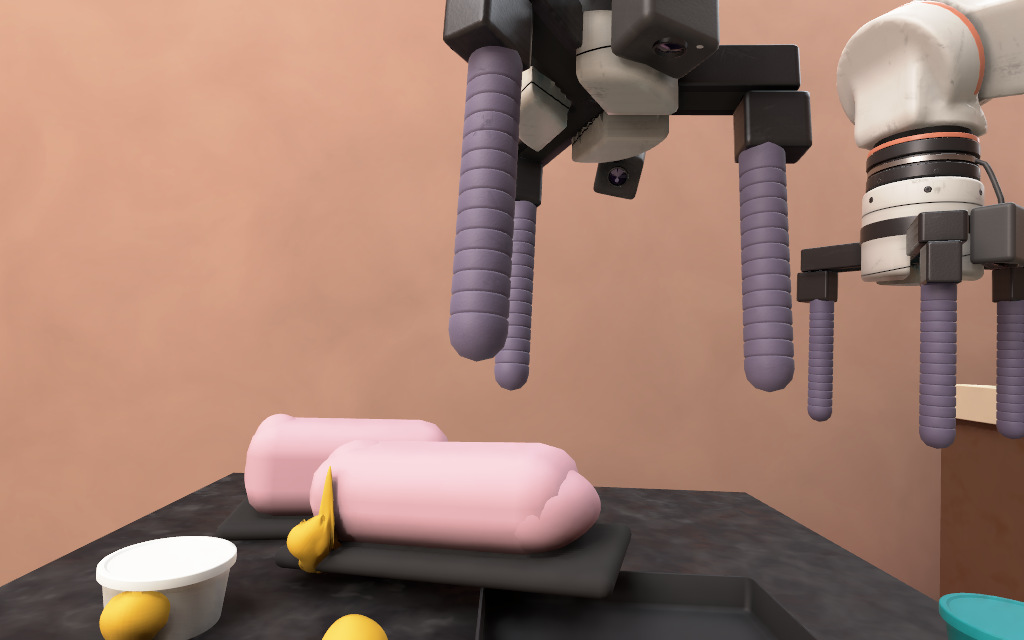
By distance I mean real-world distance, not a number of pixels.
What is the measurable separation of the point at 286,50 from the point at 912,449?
202.4 cm

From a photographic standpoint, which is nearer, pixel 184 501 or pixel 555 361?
pixel 184 501

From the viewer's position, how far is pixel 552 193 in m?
1.536

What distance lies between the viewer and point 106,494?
1452 millimetres

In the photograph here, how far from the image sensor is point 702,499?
1.042 meters

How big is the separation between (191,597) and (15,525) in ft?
4.644

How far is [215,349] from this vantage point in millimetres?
1481

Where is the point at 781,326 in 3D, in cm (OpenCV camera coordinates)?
(9.6, 0.2, 20.1)

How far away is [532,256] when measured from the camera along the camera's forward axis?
0.919 feet

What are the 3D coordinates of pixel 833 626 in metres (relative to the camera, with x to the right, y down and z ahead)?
(0.322, 0.307, 0.564)

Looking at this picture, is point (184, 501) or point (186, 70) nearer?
point (184, 501)

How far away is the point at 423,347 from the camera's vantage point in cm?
150.2

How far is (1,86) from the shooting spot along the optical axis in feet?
4.894

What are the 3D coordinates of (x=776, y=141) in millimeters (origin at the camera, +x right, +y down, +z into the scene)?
(101, -68, 215)

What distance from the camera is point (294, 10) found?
1.532 m

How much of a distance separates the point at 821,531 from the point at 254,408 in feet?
5.087

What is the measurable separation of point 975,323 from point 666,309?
0.870 m

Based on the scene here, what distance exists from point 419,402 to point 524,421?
284mm

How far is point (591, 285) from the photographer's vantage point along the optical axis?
60.14 inches

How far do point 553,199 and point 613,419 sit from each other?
61.8 cm

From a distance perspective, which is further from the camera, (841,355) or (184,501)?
(841,355)
